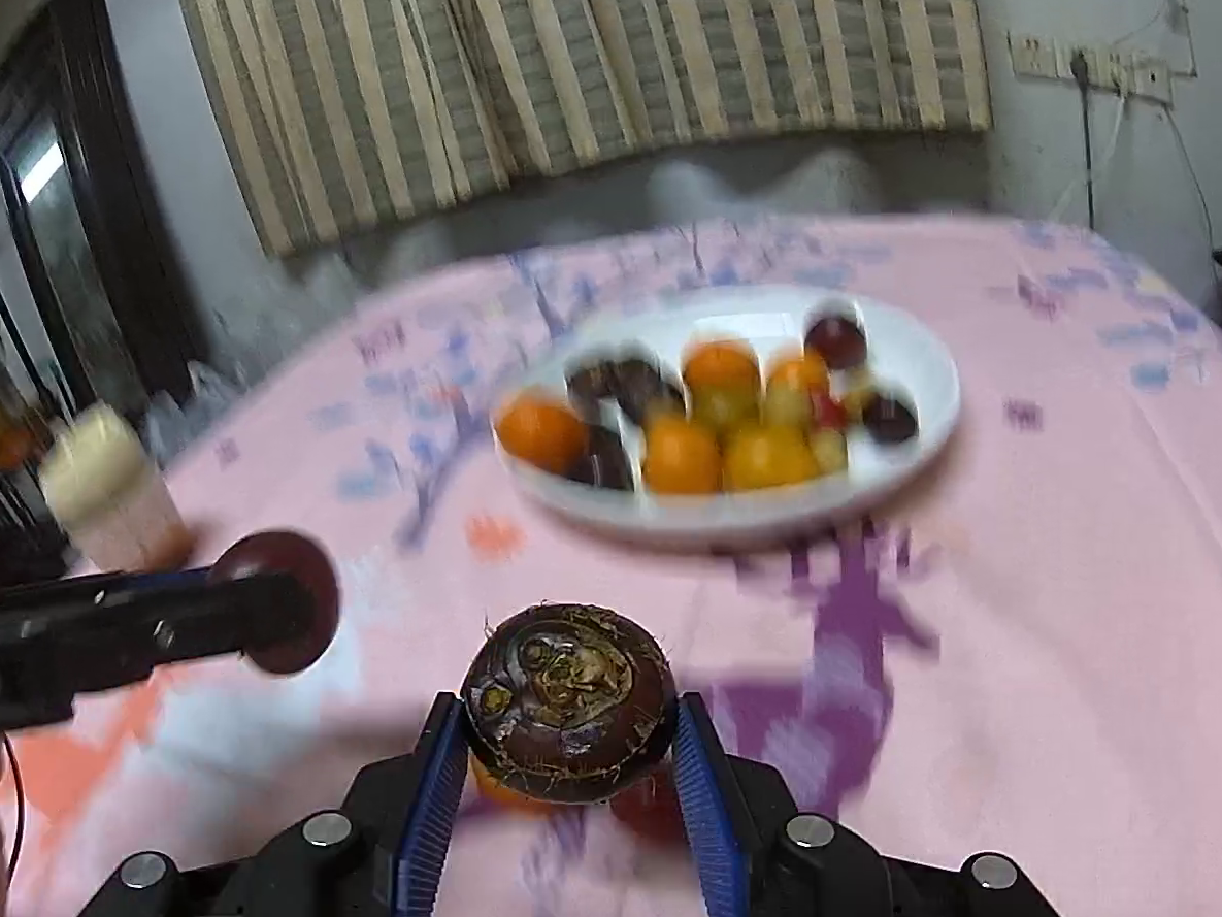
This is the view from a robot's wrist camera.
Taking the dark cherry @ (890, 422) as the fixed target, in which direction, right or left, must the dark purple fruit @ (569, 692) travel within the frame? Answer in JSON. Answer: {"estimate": "right"}
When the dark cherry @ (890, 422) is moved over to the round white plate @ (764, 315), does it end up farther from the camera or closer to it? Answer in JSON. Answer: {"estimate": "farther"}
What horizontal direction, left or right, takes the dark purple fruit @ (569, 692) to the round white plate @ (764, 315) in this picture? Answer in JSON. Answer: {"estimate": "right"}
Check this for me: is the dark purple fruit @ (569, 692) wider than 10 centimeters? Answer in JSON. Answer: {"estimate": false}
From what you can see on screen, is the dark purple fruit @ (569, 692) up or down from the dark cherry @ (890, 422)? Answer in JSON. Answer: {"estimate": "down"}
